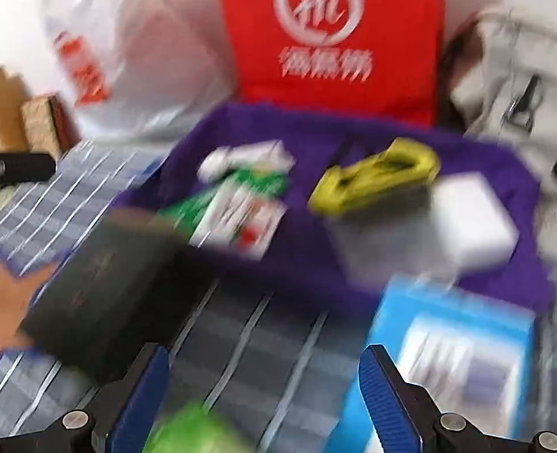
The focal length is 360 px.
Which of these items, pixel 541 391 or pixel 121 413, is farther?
pixel 541 391

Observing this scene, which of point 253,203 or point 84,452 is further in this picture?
point 253,203

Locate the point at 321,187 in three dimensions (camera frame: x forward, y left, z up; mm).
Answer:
(276, -34, 31)

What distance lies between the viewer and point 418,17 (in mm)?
268

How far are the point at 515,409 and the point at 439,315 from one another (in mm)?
63

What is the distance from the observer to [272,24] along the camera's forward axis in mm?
331

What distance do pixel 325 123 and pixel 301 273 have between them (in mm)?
204

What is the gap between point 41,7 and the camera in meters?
0.297

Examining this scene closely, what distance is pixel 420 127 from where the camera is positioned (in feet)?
1.086

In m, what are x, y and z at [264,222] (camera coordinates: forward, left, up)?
(0.291, 0.011, 0.004)

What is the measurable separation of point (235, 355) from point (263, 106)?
0.904 ft

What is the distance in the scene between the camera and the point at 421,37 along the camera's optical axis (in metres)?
0.280

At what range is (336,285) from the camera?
8.35 inches

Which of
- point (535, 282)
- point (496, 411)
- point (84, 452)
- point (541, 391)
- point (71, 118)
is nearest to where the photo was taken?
point (84, 452)

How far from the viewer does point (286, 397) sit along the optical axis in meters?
0.199

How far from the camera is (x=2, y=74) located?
646 mm

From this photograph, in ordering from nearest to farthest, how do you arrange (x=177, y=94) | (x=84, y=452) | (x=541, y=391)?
(x=84, y=452) → (x=541, y=391) → (x=177, y=94)

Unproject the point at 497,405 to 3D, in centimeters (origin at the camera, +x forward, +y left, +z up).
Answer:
(12.5, -10.1, -7.8)

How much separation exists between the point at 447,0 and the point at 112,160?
46.2cm

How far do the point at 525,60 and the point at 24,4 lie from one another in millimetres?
895

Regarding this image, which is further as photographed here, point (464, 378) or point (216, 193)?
point (216, 193)

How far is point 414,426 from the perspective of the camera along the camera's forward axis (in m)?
0.070

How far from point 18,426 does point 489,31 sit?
0.528m
